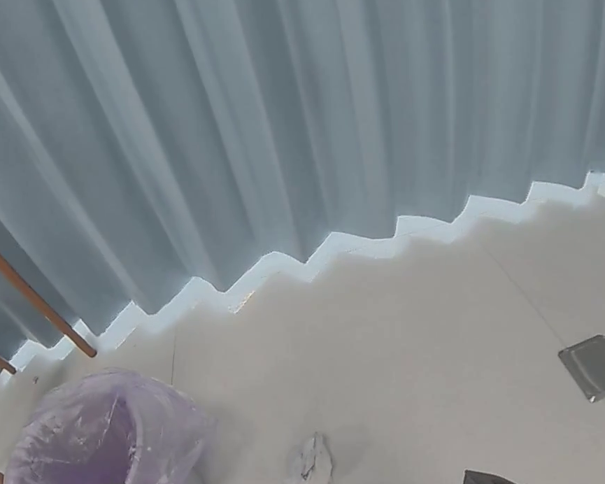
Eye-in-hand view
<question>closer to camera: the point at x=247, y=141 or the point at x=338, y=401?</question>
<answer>The point at x=338, y=401.</answer>
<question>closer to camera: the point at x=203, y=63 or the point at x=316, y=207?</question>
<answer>The point at x=203, y=63.</answer>
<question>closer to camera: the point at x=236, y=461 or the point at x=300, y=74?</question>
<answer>The point at x=236, y=461.</answer>
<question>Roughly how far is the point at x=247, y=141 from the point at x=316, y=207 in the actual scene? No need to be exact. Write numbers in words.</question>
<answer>Nine inches.</answer>
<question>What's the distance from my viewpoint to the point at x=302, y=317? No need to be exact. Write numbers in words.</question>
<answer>Thirty-two inches.</answer>
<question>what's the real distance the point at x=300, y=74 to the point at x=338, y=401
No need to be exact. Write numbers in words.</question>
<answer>Twenty-five inches.</answer>
